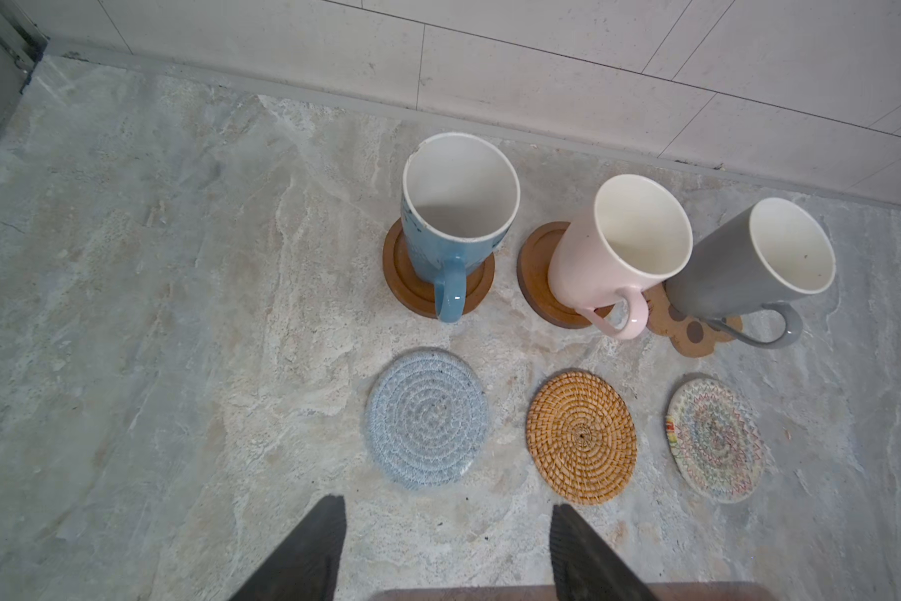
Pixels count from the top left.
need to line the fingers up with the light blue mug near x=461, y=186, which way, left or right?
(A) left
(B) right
(B)
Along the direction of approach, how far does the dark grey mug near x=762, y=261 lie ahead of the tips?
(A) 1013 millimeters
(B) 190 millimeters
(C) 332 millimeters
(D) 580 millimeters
(B)
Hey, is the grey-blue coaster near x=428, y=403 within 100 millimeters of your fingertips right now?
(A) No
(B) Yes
(A)
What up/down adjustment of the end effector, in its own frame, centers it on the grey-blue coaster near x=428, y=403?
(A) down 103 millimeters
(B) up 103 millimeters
(A)
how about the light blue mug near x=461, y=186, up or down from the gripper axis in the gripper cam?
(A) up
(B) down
(A)
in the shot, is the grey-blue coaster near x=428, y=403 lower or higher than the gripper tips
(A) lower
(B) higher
(B)
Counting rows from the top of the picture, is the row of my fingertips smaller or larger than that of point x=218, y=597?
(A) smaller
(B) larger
(A)
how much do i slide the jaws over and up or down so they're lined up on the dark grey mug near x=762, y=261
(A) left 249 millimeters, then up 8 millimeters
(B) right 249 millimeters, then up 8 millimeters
(B)
